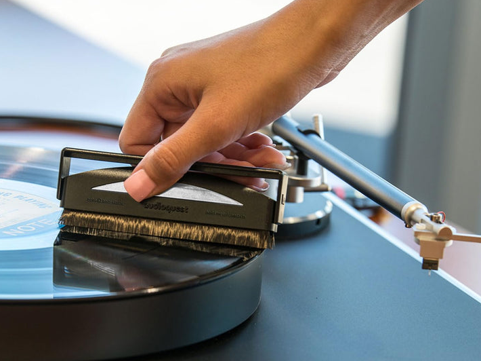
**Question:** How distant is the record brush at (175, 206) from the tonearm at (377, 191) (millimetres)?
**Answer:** approx 96 mm

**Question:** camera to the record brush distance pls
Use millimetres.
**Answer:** The camera is 525 mm from the record brush.

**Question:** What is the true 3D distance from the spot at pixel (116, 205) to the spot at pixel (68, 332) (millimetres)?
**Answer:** About 101 mm apart.

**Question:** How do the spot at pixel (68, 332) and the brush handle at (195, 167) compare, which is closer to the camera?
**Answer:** The spot at pixel (68, 332) is closest.

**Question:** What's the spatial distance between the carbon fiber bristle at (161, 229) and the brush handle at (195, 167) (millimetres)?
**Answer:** My estimate is 38 mm.

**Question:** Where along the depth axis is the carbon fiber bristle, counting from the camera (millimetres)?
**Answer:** It's roughly 523 mm from the lens.

